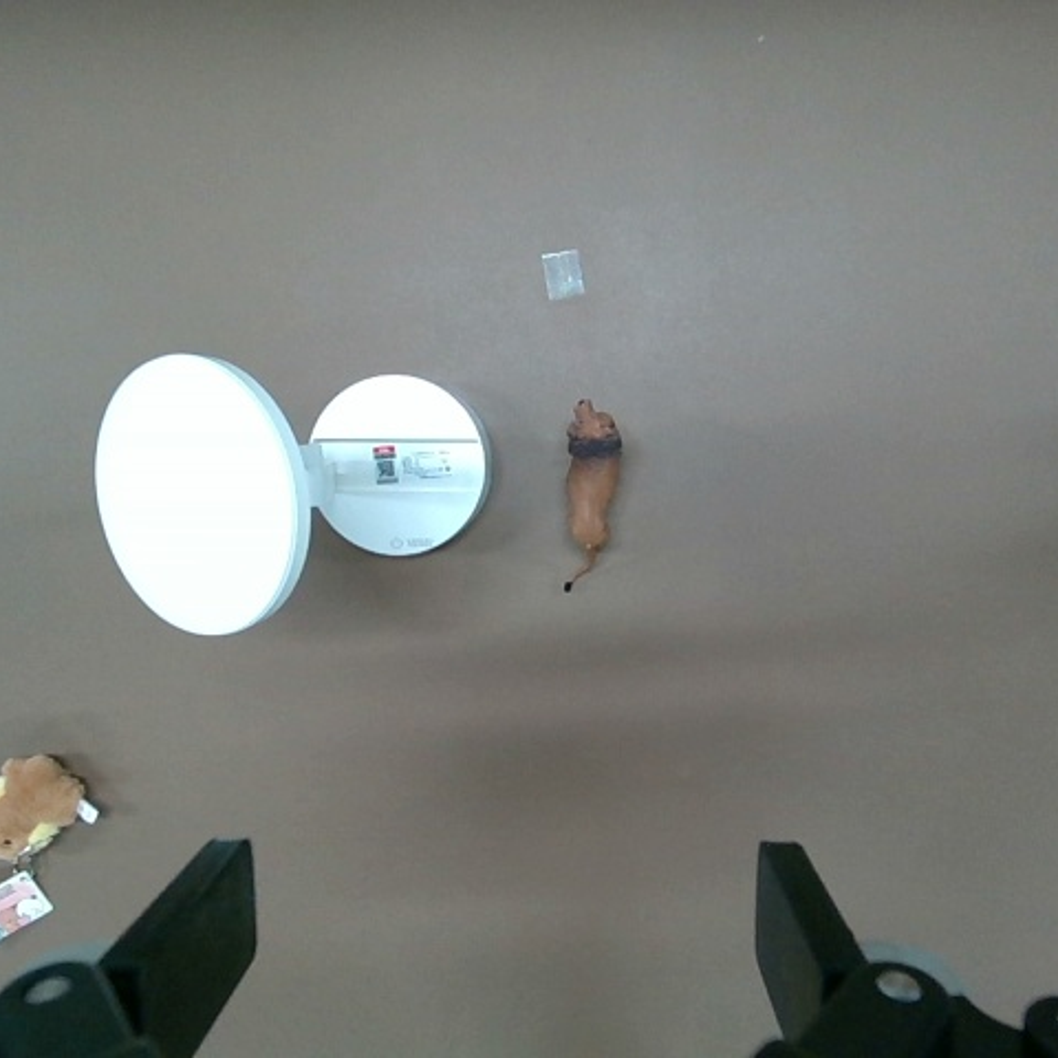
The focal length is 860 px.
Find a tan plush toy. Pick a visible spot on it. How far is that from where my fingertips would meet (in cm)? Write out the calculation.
Where the fingertips would meet: pixel (508, 861), depth: about 16.4 cm
Tan plush toy: pixel (14, 816), depth: about 60.0 cm
Forward = object depth - fingertip depth = 60.0 - 16.4 = 43.6 cm
Right of the fingertips: about -37.8 cm
Down from the fingertips: about 13.5 cm
Distance = sqrt(forward^2 + right^2 + down^2) = sqrt(43.6^2 + (-37.8)^2 + 13.5^2) = 59.3 cm
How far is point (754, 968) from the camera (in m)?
0.615
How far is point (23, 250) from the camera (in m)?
0.580
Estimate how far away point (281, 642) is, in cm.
60.5
